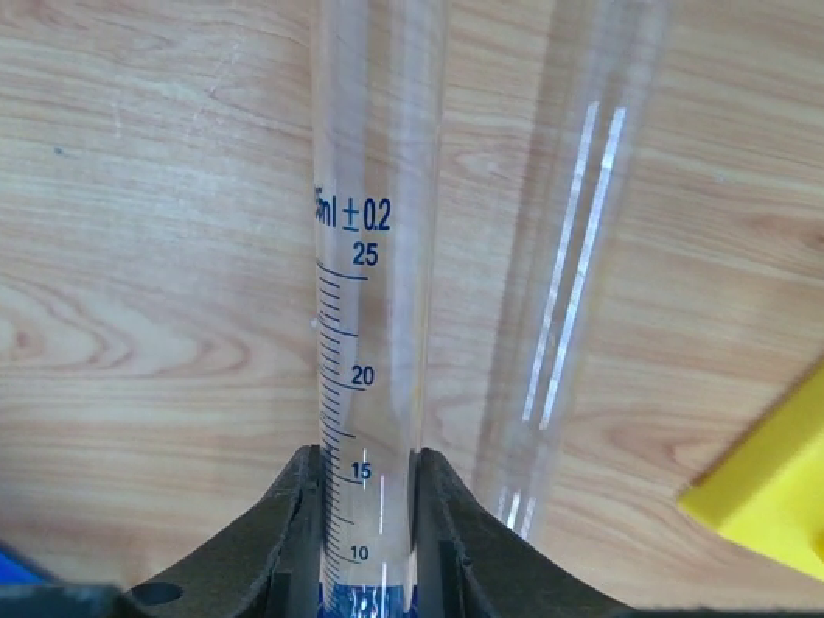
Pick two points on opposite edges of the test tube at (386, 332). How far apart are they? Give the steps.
Real size ≈ 2.0 cm
Edges: (316, 329), (425, 335)
Apparent size = √((425 - 316)² + (335 - 329)²) = 109 px
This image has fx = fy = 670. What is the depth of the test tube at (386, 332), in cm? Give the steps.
Depth = focal length · real size / apparent size = 670 · 2.0 / 109 = 12.3 cm
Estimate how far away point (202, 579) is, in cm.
7.7
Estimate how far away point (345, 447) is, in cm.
12.6
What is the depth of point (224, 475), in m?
0.195
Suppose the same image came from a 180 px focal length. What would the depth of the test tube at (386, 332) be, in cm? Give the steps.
Depth = focal length · real size / apparent size = 180 · 2.0 / 109 = 3.3 cm
